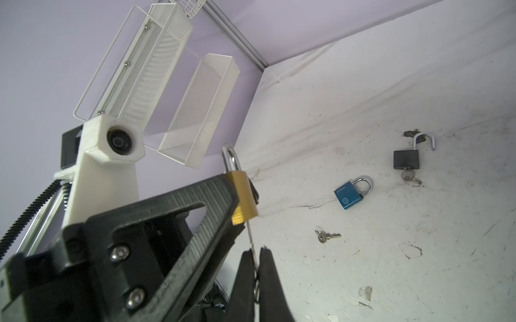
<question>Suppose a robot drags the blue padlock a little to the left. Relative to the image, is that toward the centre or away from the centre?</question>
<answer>toward the centre</answer>
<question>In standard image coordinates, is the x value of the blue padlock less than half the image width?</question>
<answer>no</answer>
